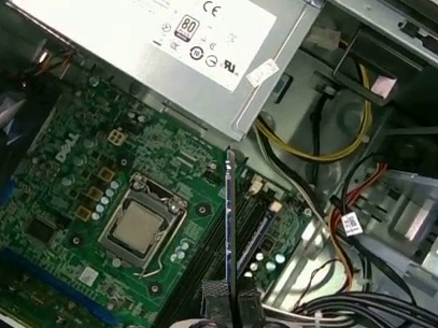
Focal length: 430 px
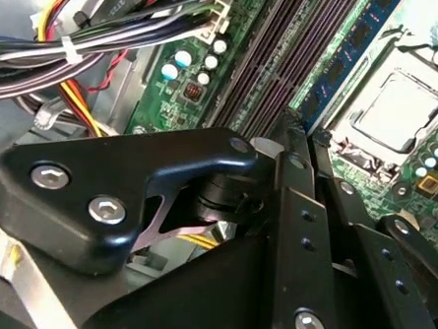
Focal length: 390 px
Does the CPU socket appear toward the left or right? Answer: Right.
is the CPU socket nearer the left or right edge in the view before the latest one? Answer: Left.
